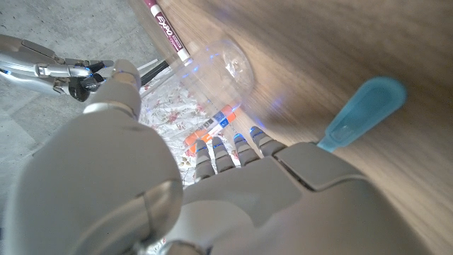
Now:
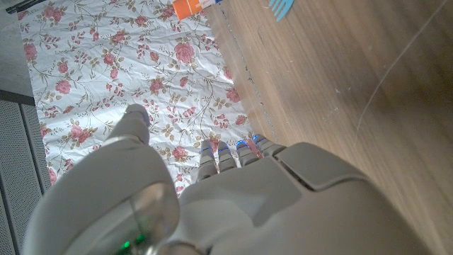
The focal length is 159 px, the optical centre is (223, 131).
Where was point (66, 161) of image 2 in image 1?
out of view
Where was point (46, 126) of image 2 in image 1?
out of view
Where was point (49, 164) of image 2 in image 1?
out of view
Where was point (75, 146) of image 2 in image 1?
out of view
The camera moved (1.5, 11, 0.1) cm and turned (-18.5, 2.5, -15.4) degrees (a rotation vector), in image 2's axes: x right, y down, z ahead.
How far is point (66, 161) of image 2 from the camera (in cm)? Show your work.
In image 1: out of view, so can't triangulate
Depth by eye ≈ 63.1 cm
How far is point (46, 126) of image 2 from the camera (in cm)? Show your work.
In image 1: out of view, so can't triangulate
Depth by eye ≈ 67.3 cm
